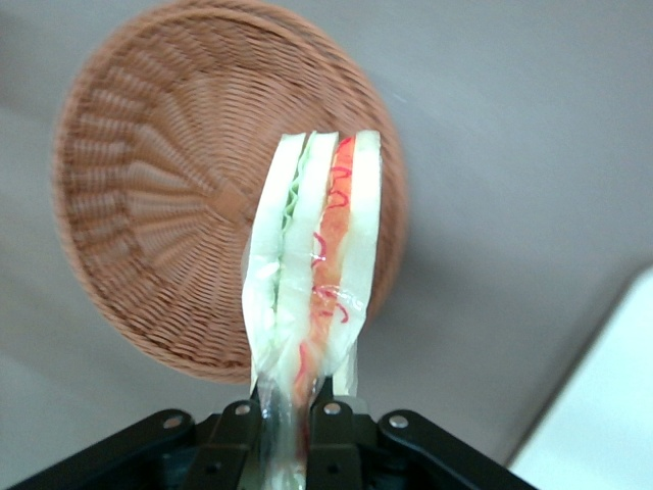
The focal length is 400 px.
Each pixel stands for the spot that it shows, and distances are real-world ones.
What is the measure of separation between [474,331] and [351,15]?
0.275m

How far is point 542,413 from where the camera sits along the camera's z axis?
0.336m

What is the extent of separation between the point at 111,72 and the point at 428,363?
354mm

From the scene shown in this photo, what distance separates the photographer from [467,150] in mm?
309

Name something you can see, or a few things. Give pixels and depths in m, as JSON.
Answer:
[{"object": "tray", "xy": [602, 430], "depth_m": 0.327}]

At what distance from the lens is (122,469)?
92 millimetres

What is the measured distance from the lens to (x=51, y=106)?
37.6 centimetres

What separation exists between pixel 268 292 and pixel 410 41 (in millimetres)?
252

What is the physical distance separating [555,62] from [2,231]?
54.0cm

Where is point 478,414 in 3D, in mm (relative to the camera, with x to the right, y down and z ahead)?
(132, 146, 350)

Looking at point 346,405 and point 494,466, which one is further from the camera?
point 346,405

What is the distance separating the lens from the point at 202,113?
1.098ft

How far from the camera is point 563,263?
1.020ft

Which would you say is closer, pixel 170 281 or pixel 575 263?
pixel 575 263

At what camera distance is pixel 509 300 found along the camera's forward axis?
325 millimetres

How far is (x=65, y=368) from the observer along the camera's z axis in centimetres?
43.6

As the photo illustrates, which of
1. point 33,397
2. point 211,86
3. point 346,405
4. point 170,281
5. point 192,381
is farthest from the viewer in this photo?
point 33,397

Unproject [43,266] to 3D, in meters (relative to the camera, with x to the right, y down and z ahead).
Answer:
(-0.302, 0.018, 0.416)
